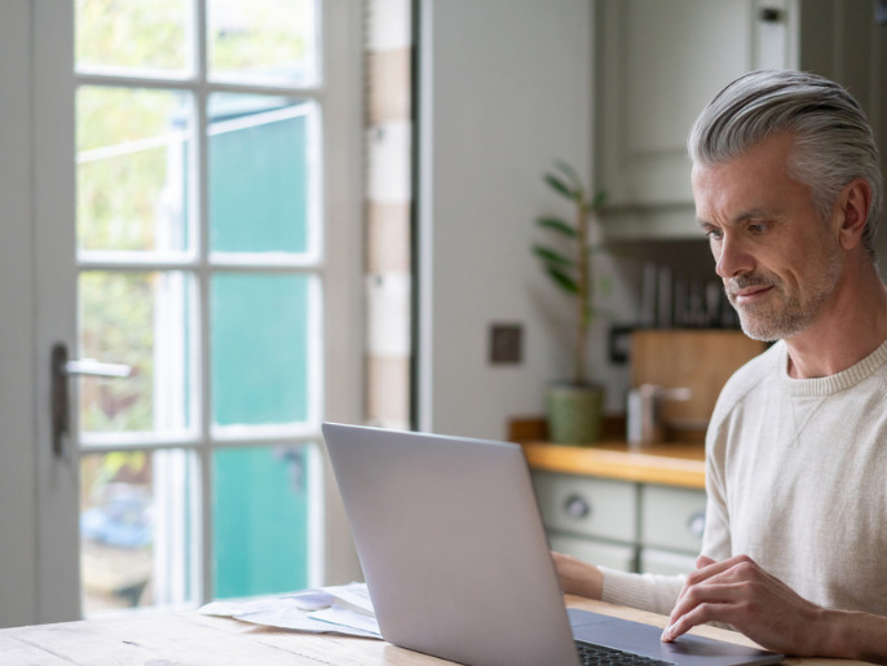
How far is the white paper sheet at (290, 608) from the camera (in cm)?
159.1
